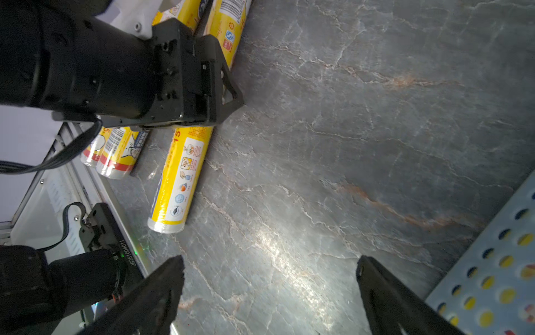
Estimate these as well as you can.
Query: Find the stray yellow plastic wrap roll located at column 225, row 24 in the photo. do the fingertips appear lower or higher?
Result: lower
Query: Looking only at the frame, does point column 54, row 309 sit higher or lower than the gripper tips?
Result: lower
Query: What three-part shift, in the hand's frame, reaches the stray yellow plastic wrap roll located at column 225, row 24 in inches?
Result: left 1.9 inches, up 4.9 inches, forward 7.4 inches
